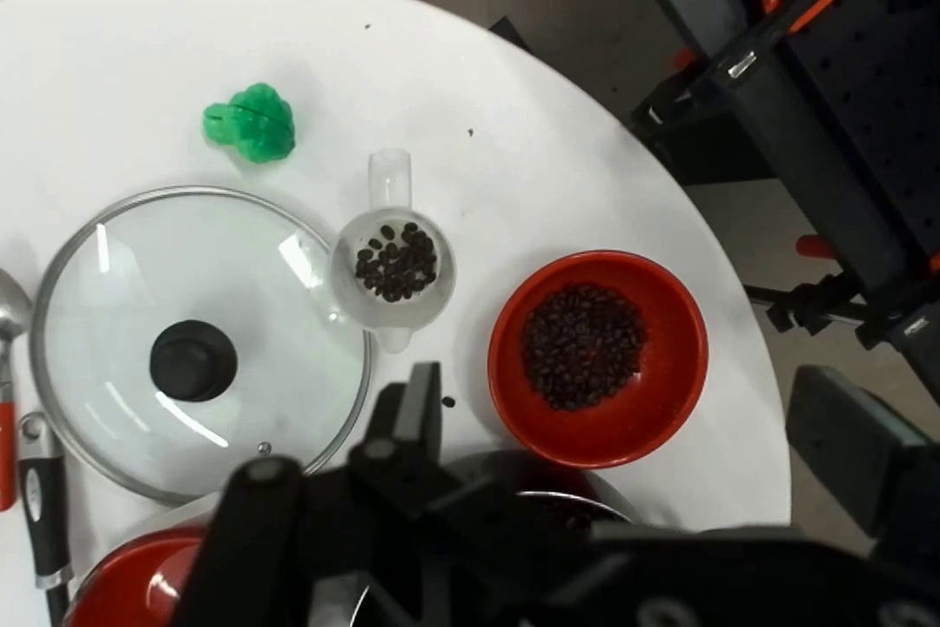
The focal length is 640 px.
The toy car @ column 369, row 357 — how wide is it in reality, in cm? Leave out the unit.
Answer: no toy car visible
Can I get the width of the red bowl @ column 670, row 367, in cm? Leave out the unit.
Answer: 17.0
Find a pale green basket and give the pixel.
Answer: not visible
